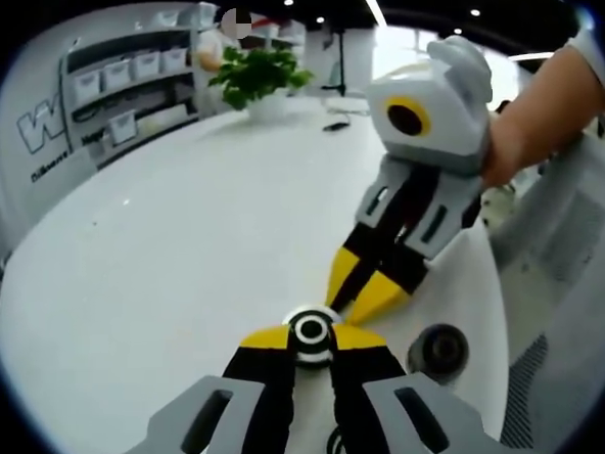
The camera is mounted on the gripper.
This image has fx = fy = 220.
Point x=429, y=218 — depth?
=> 11.6 cm.
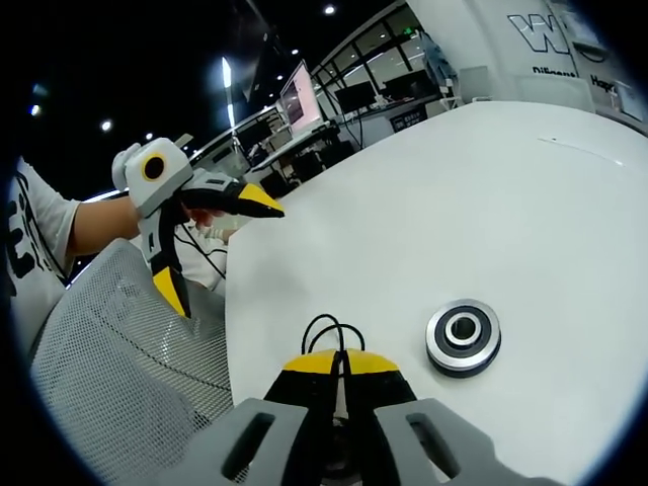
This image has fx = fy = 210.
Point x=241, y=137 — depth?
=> 288.6 cm.
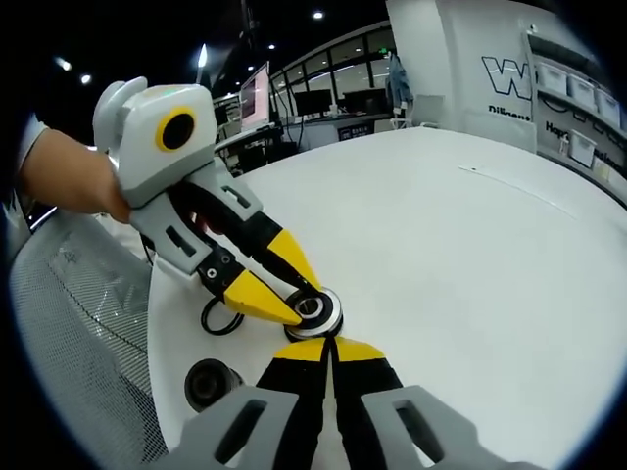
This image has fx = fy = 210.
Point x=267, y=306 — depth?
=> 11.2 cm.
